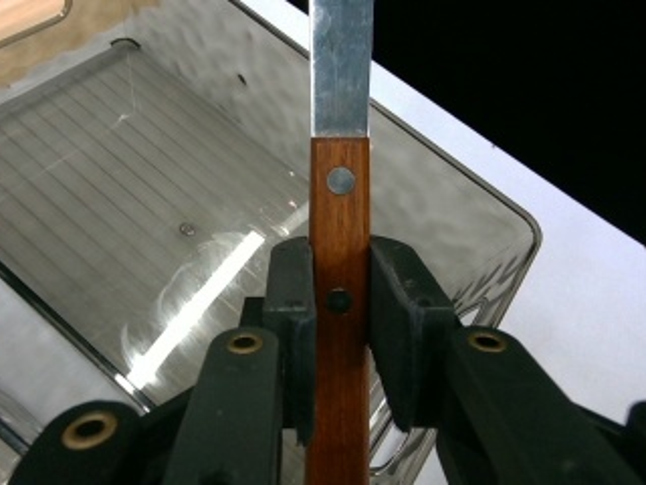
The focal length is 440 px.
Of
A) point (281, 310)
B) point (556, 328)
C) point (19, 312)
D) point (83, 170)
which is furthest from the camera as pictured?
point (556, 328)

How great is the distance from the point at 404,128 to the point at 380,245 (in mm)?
124

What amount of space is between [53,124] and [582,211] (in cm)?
34.4

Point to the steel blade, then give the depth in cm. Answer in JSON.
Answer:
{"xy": [340, 61], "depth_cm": 8.4}

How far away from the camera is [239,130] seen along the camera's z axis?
267 millimetres

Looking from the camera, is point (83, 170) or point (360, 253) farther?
point (83, 170)

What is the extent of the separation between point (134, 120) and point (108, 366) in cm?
14.2

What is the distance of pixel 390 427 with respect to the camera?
20.8 centimetres

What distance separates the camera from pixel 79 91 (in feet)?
0.814

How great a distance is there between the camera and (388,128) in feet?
0.674

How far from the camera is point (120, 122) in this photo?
24.7cm

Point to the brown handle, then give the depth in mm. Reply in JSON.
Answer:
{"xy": [340, 217], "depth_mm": 88}

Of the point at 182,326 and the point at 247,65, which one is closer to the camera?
the point at 182,326

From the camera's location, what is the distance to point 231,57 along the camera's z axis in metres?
0.236

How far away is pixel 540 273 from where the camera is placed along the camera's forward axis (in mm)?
279

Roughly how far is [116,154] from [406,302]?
8.50 inches

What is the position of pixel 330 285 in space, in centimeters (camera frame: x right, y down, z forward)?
(0.1, 0.9, 9.0)

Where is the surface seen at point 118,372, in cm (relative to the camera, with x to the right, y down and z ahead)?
(-9.0, 5.7, 18.6)

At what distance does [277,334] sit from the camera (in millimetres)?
71
